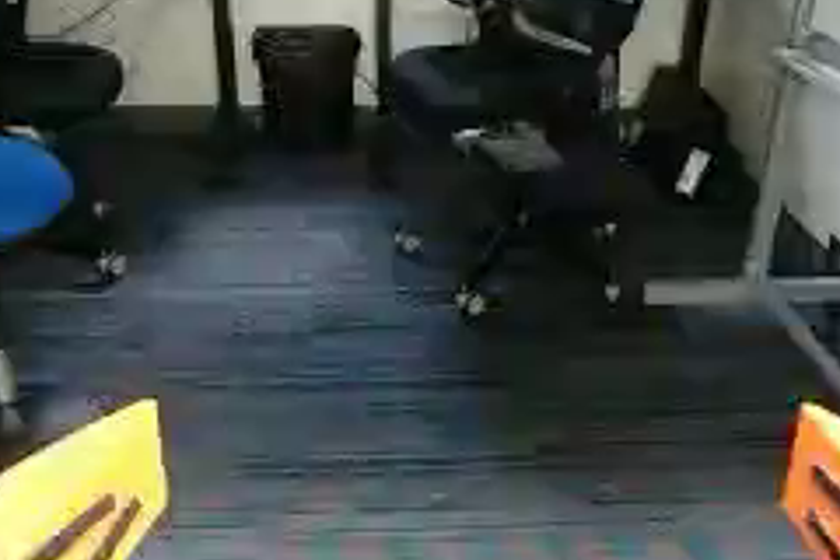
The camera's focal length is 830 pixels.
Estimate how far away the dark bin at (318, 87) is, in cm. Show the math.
Actual span: about 30.3 cm
Edges: (264, 87), (351, 87)
Span in pixels = 351 - 264 = 87 px
Distance from the camera = focal length * actual span / span in pixels = 830 * 30.3 / 87 = 289.1 cm
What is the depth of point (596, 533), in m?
1.419
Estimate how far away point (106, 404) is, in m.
1.661
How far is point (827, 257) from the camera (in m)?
2.235
